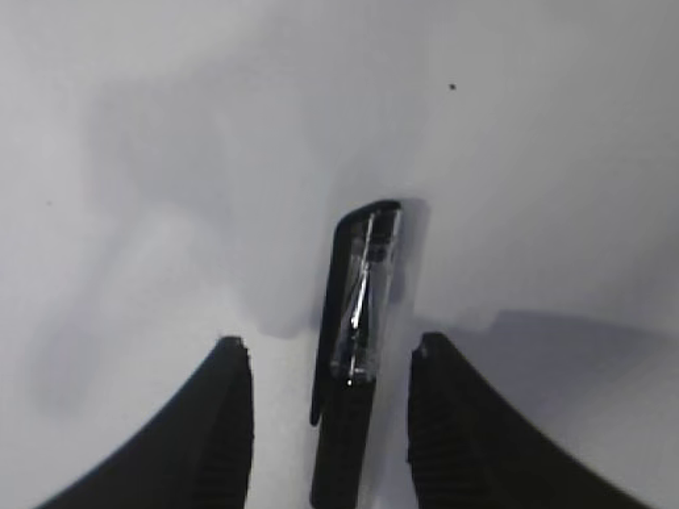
the pen camera depth: 5 in
distant one of the spot at pixel (416, 391), the spot at pixel (399, 146): The spot at pixel (399, 146)
